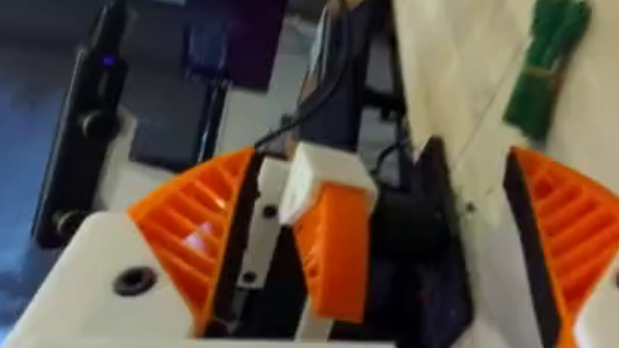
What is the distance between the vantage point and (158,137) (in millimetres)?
3057

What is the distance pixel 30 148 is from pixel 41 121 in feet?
0.473

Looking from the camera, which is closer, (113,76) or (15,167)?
(113,76)

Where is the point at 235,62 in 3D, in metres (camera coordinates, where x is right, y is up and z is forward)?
(-0.301, 0.464, 2.303)

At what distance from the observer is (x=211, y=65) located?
2.324m

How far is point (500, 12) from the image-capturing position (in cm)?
46.5

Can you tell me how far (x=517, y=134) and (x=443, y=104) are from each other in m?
0.163

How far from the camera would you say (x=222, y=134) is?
3.097 meters

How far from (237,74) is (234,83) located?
0.203ft

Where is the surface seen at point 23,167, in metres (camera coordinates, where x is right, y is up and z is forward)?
(-1.297, 0.034, 2.681)

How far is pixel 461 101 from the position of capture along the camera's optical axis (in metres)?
0.521

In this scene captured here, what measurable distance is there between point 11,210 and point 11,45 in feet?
2.801

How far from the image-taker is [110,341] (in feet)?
0.442

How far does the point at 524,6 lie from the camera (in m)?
0.424

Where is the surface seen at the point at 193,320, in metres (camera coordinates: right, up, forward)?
(-0.028, -0.035, 0.141)

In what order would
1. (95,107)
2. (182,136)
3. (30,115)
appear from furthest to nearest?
(182,136) > (30,115) > (95,107)

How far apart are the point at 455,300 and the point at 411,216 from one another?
0.082 m

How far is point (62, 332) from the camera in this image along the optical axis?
13.8 cm

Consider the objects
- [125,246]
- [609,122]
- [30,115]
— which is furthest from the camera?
[30,115]

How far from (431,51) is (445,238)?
24.7 cm

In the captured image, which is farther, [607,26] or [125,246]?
[607,26]

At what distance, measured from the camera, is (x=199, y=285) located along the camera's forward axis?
6.17 inches

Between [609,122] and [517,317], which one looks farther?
[517,317]
